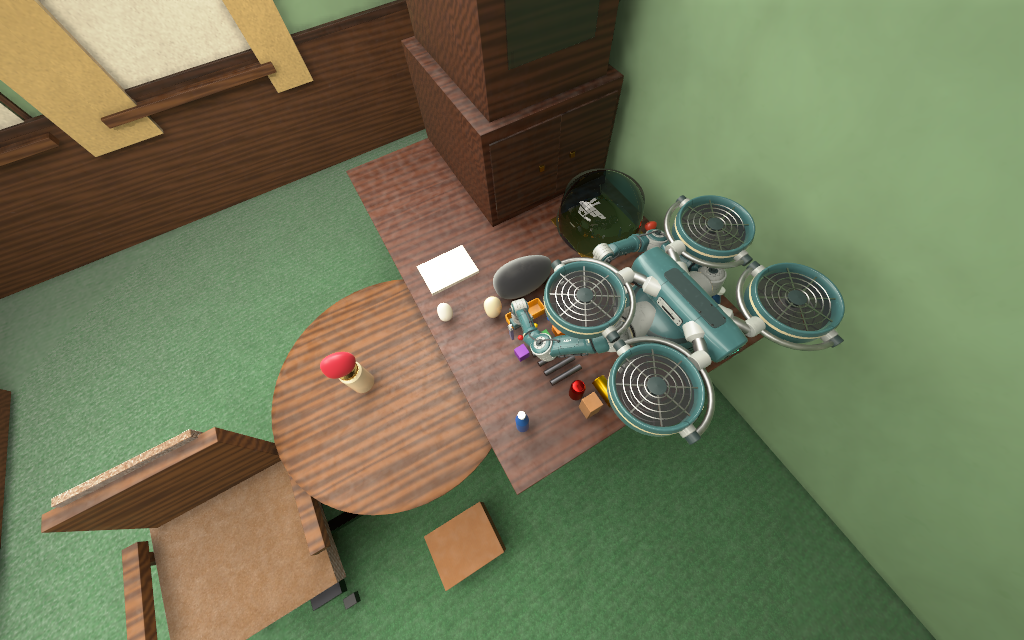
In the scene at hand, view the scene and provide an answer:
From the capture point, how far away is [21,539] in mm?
2128

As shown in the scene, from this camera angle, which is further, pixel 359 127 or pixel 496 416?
pixel 359 127

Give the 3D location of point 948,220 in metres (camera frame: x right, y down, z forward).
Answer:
(1.199, -0.273, 1.027)

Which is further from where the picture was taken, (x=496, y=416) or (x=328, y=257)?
(x=328, y=257)

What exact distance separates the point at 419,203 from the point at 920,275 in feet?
6.882

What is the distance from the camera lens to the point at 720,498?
2058 mm

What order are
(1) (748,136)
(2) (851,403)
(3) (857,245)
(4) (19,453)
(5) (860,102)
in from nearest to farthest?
(5) (860,102) < (3) (857,245) < (1) (748,136) < (2) (851,403) < (4) (19,453)

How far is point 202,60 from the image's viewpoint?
245.8 cm

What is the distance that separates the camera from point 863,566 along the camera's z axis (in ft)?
6.201

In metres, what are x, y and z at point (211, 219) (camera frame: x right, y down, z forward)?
(-2.571, -0.860, 3.198)

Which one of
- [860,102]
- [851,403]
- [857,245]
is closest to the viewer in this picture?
[860,102]

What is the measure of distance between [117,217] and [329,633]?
3343 millimetres

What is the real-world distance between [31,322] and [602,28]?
433.7 cm

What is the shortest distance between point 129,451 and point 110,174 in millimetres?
1947

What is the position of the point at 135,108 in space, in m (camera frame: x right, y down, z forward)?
(-2.433, -1.367, 2.415)

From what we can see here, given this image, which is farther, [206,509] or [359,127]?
[359,127]

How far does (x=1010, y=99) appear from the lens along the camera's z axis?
0.841 metres

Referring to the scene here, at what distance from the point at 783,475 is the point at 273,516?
8.494 feet

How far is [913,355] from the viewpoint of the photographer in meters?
1.263

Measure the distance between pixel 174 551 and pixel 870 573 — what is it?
3227mm

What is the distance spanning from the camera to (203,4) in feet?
7.446

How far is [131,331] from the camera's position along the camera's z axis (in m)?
2.724

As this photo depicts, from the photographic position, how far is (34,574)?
6.709ft
